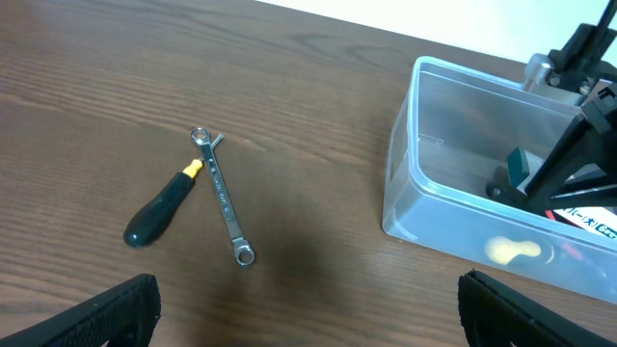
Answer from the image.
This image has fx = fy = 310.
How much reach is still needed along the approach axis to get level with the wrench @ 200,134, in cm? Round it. Approx. 26 cm.
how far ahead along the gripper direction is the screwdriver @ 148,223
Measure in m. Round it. About 0.14 m.
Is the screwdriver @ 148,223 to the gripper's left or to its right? left
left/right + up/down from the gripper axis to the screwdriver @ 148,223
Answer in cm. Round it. It's 13 cm left and 8 cm down in the gripper's frame.
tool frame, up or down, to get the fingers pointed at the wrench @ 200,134 For pointing at the wrench @ 200,134, the required vertical shift in gripper coordinates is down.
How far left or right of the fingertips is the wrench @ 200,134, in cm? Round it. Roughly 12 cm left for the wrench @ 200,134.
